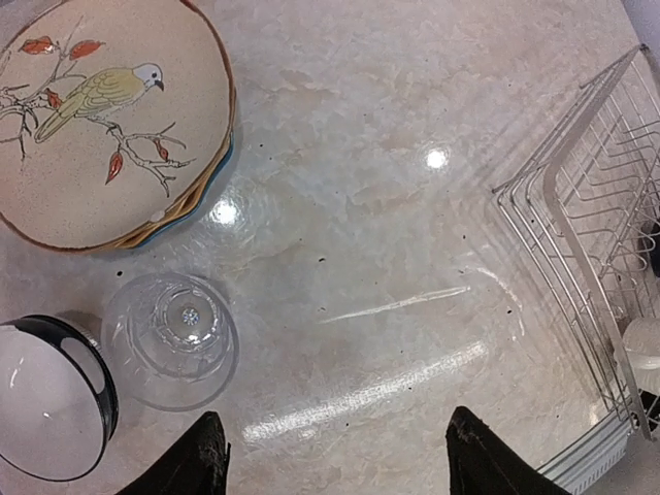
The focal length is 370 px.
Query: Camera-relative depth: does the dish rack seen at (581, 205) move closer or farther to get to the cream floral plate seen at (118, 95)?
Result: closer
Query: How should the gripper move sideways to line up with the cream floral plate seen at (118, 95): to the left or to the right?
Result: left
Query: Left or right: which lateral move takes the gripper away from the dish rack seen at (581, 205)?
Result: left
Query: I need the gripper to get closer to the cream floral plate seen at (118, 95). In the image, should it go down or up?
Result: up
